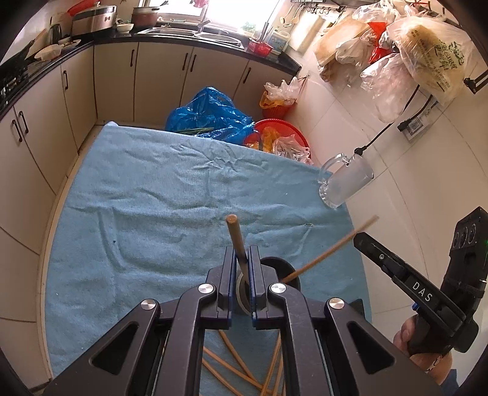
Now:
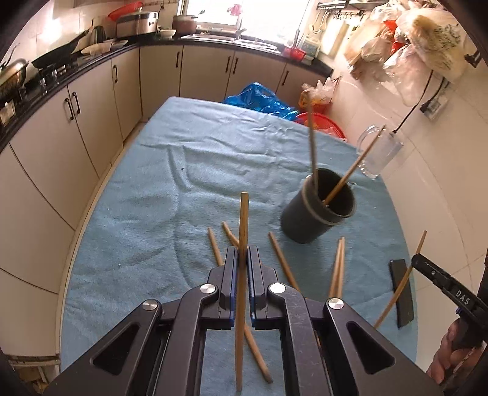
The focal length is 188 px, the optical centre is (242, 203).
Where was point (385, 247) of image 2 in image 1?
[340, 292]
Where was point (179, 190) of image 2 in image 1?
[114, 270]
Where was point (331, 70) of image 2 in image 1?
[299, 67]
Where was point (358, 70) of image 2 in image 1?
[329, 71]
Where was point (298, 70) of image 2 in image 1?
[261, 67]
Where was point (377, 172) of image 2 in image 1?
[341, 202]
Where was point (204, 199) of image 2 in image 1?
[139, 279]
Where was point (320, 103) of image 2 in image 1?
[283, 104]
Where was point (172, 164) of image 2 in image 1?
[103, 235]
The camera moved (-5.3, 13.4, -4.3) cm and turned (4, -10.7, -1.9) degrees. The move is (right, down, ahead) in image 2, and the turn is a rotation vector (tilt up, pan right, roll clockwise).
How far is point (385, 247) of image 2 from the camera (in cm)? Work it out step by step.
In image 1: (340, 292)
Lens distortion: too large to triangulate
Estimated depth ≈ 33.5 cm
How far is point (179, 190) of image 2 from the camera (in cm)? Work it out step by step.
In image 1: (114, 270)
Lens distortion: too large to triangulate
Estimated depth ≈ 29.2 cm
